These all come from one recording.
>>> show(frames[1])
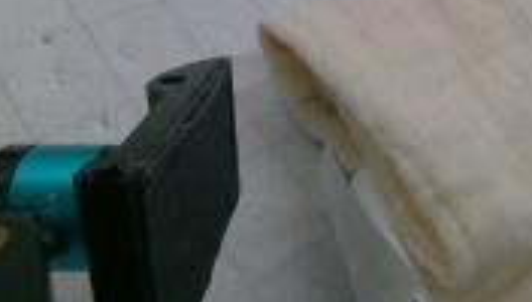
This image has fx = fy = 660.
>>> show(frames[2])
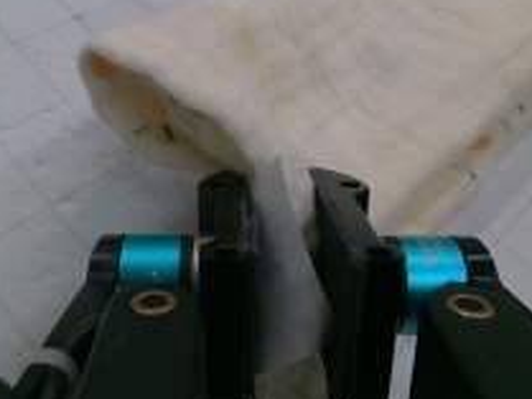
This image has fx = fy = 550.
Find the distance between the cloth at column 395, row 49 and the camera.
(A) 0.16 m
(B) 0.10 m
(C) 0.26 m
A

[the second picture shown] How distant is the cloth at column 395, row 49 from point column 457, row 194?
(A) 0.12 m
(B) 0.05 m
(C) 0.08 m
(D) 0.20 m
B

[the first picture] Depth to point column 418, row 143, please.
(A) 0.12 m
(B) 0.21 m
A

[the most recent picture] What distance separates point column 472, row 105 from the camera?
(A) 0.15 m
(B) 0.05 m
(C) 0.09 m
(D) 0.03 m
A

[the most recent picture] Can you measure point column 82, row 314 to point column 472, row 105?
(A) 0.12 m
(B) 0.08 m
A

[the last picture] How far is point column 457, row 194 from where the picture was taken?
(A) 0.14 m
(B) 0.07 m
A

